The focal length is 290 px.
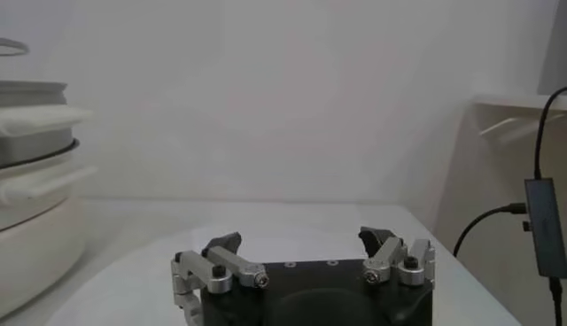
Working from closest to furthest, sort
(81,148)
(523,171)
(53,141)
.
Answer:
(53,141), (523,171), (81,148)

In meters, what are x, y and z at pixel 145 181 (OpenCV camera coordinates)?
(-0.286, 0.026, 0.593)

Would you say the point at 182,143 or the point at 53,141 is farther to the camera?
the point at 182,143

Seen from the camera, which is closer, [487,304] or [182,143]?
[487,304]

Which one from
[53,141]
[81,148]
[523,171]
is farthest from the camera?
[81,148]

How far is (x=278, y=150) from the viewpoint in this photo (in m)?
0.575

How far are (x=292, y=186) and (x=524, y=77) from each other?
18.78 inches

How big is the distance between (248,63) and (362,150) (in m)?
0.272

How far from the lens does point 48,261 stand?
0.318m

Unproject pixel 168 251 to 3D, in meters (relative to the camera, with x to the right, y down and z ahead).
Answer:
(-0.152, 0.107, 0.378)

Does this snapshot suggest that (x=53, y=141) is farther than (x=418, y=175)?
No

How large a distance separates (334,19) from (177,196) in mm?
454

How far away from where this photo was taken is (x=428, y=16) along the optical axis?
50.7 centimetres

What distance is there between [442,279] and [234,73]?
461mm

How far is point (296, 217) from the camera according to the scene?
1.745ft

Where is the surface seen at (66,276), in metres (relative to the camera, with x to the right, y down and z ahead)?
(-0.264, 0.131, 0.348)

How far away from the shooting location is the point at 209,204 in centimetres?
58.5

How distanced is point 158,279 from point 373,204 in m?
0.432

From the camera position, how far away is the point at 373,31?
20.25 inches

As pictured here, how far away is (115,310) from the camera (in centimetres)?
27.6

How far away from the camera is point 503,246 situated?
510 millimetres

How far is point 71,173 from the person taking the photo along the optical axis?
1.027 feet

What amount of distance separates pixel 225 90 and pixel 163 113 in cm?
12.8
